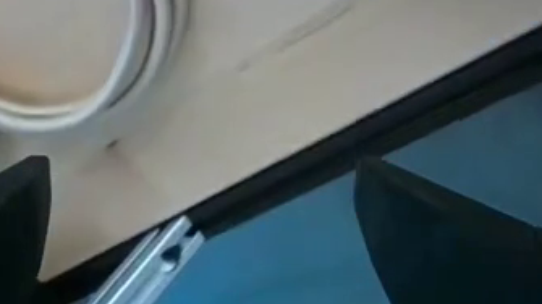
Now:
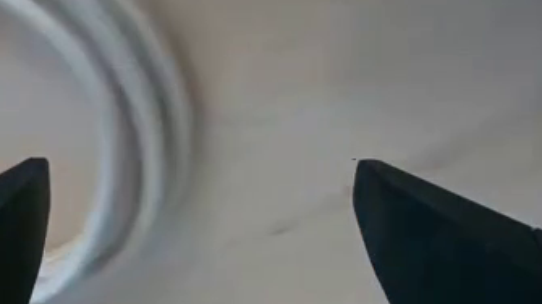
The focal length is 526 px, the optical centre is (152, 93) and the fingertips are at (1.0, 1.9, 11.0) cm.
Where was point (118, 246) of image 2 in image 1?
[134, 84]
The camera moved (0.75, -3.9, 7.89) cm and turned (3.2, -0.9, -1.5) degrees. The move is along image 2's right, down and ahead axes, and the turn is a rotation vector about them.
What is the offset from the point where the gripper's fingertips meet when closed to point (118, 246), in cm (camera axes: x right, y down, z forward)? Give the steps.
In image 1: (134, 84)
Lens distortion: small
Corrected for the turn = (134, 84) rotated by (-3.2, 0.9, 1.5) degrees = (142, 113)
Disparity in y = 113 - 246 = -133 px
Pixels from centre = 113 - 93 = 20 px
Depth = (focal length × move down - pixels from centre × move ahead) / disparity = (526 × (-3.9) - 20 × 7.89) / (-133) = (-2051.4 - 157.8) / (-133) = -2209.2 / (-133) = 16.6 cm
Right of the camera = (x - centre x) × depth / focal length = (118 - 152) × 16.6 / 526 = -1.1 cm
Down from the camera = (y - centre y) × depth / focal length = (246 - 93) × 16.6 / 526 = 4.8 cm
Offset = (right, down, depth) - fingertips = (-1.1, 4.8, 16.6) - (1.0, 1.9, 11.0) = (-2.1, 2.9, 5.6) cm
Is that point where the fingertips would close? no
